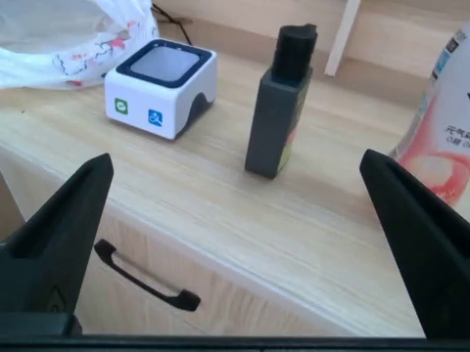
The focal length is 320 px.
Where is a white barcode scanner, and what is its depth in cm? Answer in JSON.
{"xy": [162, 87], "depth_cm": 33.8}
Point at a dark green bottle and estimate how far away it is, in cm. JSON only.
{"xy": [280, 106], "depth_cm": 27.3}
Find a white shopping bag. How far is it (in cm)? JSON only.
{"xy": [31, 39], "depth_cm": 55.3}
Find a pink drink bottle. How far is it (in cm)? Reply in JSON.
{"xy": [464, 93], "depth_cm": 20.8}
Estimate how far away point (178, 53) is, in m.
0.390
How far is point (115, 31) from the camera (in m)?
0.588
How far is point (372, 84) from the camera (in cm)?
50.3
